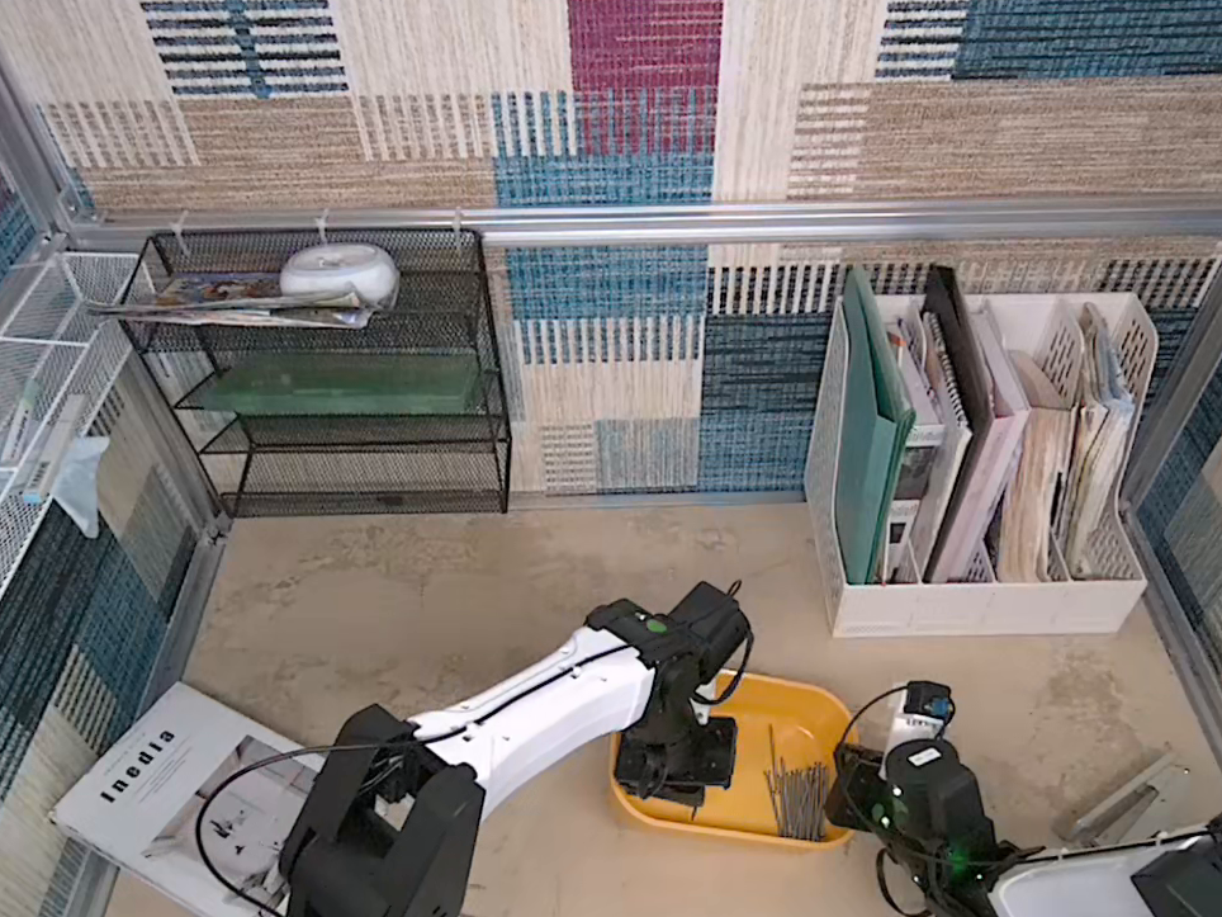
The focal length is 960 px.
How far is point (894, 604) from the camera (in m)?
1.051
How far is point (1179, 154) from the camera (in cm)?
92.6
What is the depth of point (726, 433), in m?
1.196
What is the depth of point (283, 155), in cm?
90.7
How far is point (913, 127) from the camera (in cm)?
90.6
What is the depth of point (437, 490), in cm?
123.9
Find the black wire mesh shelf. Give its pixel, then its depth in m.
(321, 372), 1.096 m
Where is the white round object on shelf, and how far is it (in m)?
(340, 269), 0.910 m
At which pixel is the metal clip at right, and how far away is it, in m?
(1157, 794), 0.941 m
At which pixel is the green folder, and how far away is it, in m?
(879, 412), 0.868 m
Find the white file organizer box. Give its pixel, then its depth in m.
(975, 462), 0.902 m
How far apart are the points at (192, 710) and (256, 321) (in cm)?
41.8
